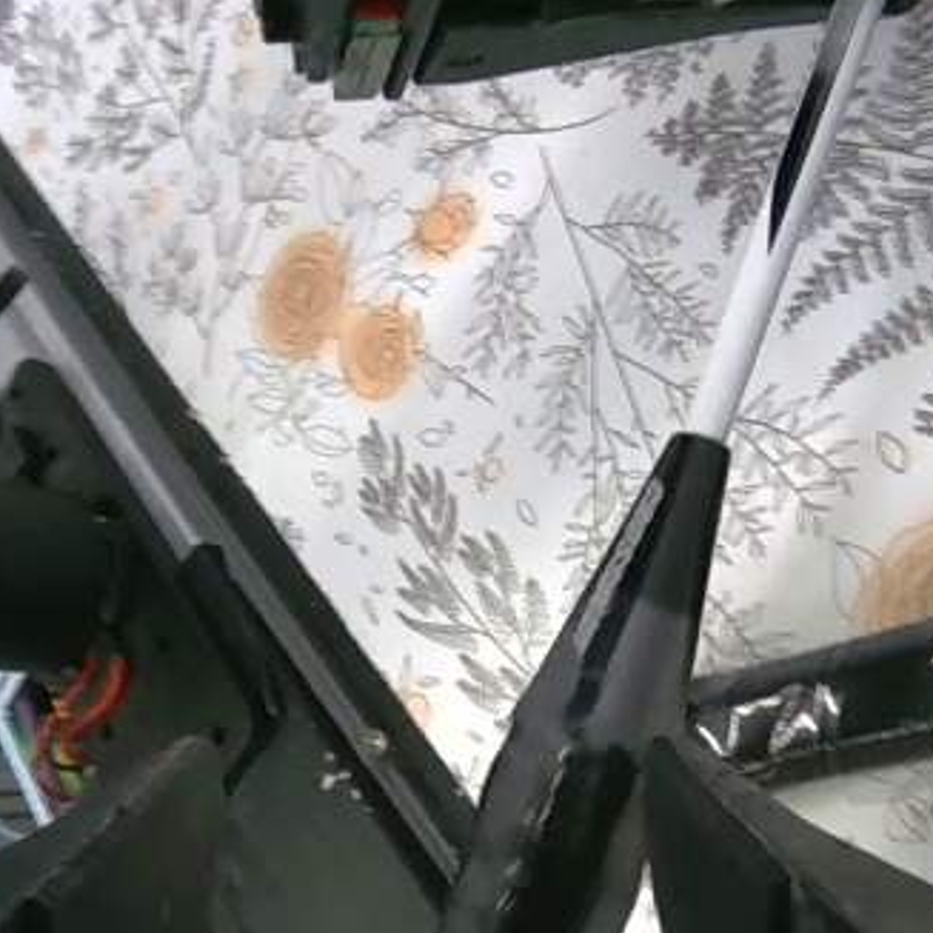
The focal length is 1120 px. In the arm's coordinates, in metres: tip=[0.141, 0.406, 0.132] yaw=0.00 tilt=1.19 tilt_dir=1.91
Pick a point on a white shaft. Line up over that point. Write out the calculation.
White shaft: pixel (803, 164)
Spot straight below the gripper: (778, 794)
Error right in the picture ≈ 0.046 m
Error up in the picture ≈ 0.087 m
Picture right, in the arm's axes = (cos(yaw), sin(yaw)) = (cos(0.00), sin(0.00)) = (1.000, 0.000)
Picture up, in the arm's axes = (-sin(yaw), cos(yaw)) = (0.000, 1.000)
Move = error right × picture right + error up × picture up = 0.046 × (1.000, 0.000) + 0.087 × (0.000, 1.000) = (0.046, 0.087) m
Goal = tip + move = (0.141, 0.406) + (0.046, 0.087) = (0.187, 0.493) m
Distance to move = √(0.046² + 0.087²) = 0.098 m
Lined up to begin with (within 0.02 m)? 0.098 ≥ 0.02, so no
